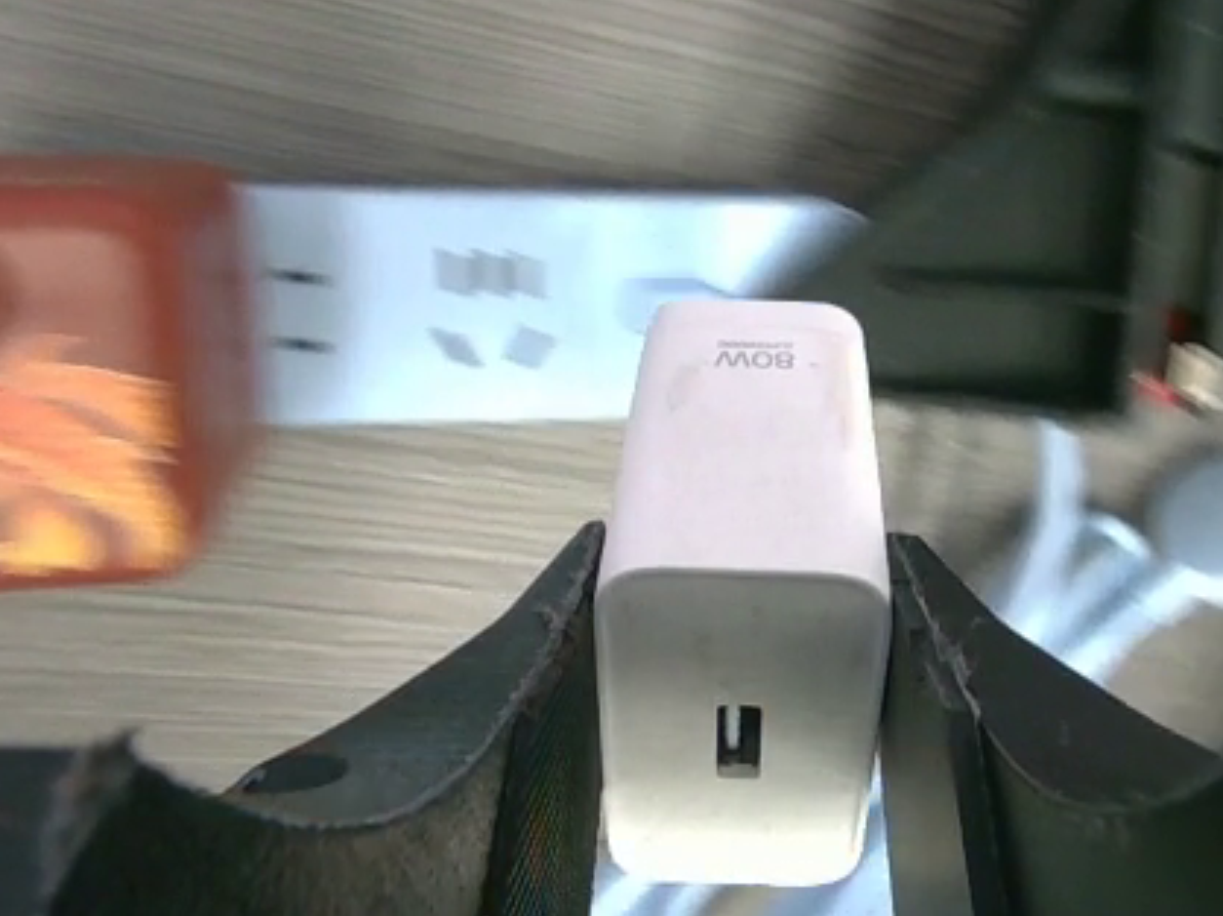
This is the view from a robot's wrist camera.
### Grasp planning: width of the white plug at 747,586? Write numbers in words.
Three centimetres.

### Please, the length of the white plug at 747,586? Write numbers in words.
Seven centimetres.

